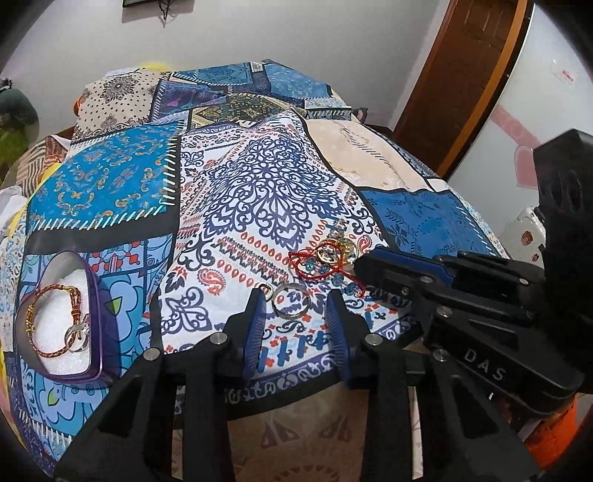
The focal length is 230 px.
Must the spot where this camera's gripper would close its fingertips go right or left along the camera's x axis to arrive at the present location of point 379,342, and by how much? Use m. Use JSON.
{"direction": "right", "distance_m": 0.031}

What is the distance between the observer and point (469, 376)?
1.91 inches

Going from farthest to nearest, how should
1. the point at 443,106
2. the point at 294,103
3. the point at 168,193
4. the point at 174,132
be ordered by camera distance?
the point at 443,106, the point at 294,103, the point at 174,132, the point at 168,193

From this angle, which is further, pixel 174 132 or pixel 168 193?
pixel 174 132

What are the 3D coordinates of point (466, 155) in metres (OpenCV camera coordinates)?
(0.893, -0.438, 0.896)

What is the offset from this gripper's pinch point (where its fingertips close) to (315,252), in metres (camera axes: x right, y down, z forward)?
(0.012, -0.026, 0.017)

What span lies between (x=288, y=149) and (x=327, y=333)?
170 mm

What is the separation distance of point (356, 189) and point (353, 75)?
176.2cm

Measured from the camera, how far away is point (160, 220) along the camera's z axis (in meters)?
0.180

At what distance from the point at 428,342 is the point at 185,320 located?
116 millimetres

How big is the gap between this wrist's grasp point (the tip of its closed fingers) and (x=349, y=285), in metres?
0.033

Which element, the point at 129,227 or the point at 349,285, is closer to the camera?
the point at 349,285

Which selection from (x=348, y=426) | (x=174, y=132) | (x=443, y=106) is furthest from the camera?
(x=443, y=106)

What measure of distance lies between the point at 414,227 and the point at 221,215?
0.163 m

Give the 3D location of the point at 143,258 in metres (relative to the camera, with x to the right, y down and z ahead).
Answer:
(-0.124, 0.016, 0.154)

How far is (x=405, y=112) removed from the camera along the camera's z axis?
1.736 metres

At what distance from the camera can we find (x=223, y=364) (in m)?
0.067

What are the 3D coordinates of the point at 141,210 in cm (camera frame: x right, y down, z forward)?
(-15.1, -2.7, 18.2)

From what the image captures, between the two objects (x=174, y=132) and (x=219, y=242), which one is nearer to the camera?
(x=219, y=242)

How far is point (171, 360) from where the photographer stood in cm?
6.4

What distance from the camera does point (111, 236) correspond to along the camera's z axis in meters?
0.159

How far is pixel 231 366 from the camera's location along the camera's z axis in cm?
6.7

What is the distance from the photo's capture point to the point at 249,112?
384 millimetres

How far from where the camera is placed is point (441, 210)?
0.224 meters

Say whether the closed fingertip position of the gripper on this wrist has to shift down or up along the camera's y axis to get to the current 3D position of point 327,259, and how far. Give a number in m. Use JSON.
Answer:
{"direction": "up", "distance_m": 0.022}

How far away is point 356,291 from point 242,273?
0.068 m

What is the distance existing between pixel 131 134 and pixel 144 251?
0.253 meters
